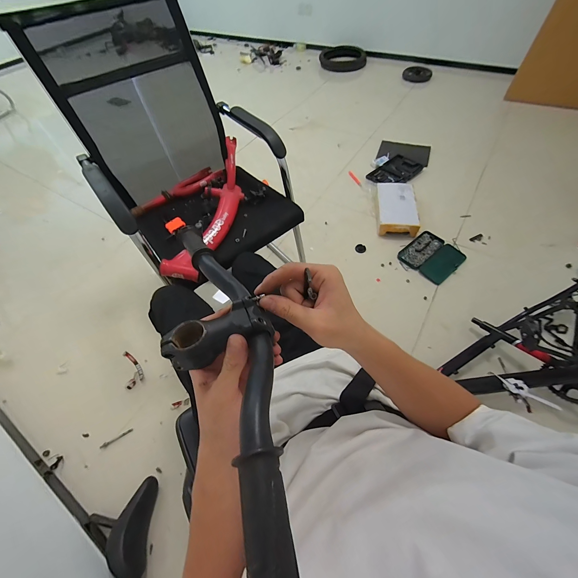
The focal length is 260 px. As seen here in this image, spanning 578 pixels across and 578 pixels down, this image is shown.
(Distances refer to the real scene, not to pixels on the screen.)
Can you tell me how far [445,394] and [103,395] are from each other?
1.176m

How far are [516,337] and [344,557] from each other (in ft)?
3.684

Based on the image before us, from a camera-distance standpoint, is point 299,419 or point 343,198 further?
point 343,198

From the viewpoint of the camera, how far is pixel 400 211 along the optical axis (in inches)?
57.50

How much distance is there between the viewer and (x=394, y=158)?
1.700 metres

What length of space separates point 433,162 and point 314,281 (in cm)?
183.0

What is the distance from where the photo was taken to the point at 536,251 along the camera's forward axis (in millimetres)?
1321

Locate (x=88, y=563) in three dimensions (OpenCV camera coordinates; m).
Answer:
(-0.510, 0.697, 0.662)

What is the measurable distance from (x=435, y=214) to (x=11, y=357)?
2132mm

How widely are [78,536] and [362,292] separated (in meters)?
1.253

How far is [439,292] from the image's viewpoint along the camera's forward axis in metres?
1.207

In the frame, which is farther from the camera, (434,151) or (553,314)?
(434,151)

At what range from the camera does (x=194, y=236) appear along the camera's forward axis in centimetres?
37.1

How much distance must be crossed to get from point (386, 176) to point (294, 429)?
5.545ft

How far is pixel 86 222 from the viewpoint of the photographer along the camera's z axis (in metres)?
1.573

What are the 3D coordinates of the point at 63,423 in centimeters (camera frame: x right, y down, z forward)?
(-83.8, 50.1, 96.7)

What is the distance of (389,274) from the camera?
1283mm

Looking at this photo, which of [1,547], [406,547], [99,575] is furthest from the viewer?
[99,575]

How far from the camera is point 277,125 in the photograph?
2.149 meters

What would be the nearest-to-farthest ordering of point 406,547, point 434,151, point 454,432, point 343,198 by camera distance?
point 406,547 → point 454,432 → point 343,198 → point 434,151

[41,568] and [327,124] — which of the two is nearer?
[41,568]

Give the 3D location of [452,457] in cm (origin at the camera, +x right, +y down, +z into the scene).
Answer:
(15.1, 15.6, 24.0)

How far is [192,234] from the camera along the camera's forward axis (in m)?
0.373
